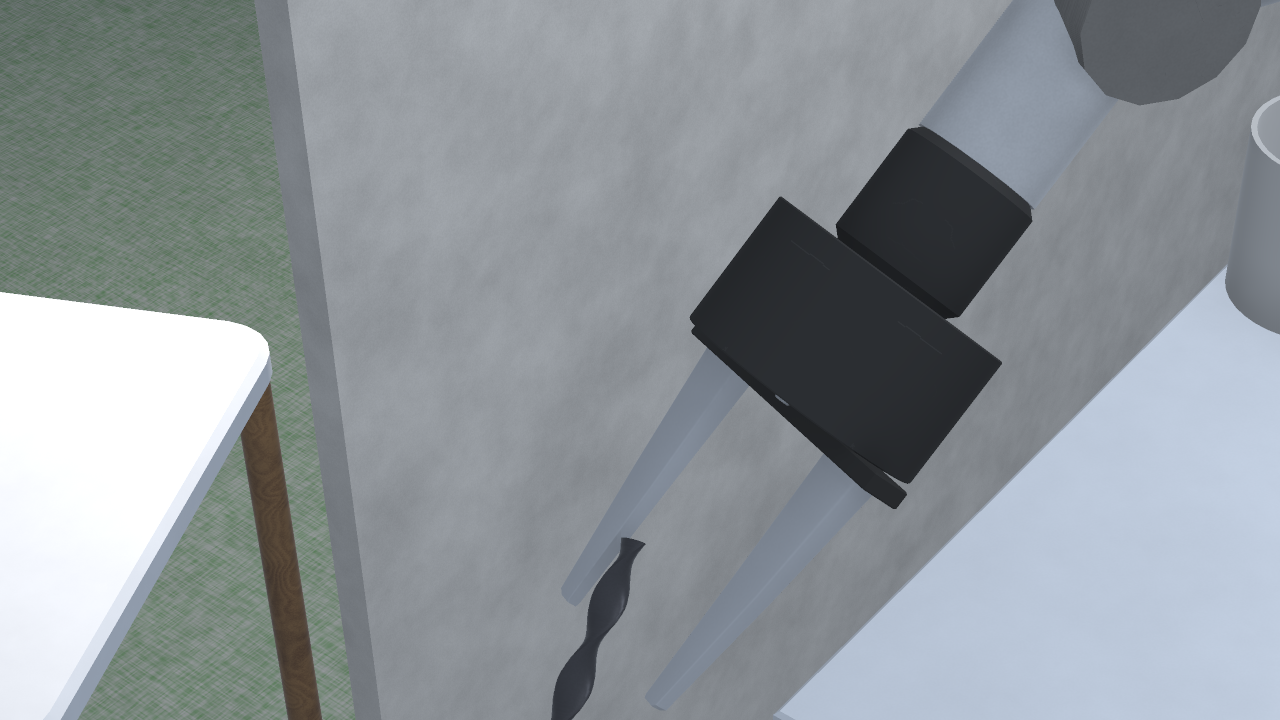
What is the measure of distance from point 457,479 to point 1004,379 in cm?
62.6

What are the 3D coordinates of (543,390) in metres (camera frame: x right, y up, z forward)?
(-0.049, -0.016, 1.171)

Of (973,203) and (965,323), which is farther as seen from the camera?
(965,323)

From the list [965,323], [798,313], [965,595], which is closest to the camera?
[798,313]

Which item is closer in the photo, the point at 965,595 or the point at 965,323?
the point at 965,595

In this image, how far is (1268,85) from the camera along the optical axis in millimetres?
1863

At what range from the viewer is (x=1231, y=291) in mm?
1178

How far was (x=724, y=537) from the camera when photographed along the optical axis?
4.580 ft

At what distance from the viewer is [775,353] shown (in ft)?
2.085

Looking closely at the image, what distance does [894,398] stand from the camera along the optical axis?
0.636 metres

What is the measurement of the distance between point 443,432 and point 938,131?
1.660ft

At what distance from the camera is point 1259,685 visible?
0.968 metres

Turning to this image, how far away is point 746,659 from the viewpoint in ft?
4.879

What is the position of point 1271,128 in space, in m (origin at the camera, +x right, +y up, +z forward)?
(0.320, 0.117, 1.163)

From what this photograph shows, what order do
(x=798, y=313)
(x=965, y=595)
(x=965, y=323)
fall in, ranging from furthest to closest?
1. (x=965, y=323)
2. (x=965, y=595)
3. (x=798, y=313)

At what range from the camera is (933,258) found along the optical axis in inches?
25.45

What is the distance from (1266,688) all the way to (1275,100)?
33.2 centimetres

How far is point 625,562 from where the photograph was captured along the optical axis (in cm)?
69.1

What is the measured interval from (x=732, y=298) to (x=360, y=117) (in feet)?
1.200

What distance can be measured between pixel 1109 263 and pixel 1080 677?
31.65 inches

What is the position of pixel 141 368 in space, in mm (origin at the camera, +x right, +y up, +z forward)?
(-359, -6, 1654)

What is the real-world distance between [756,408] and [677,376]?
104 mm
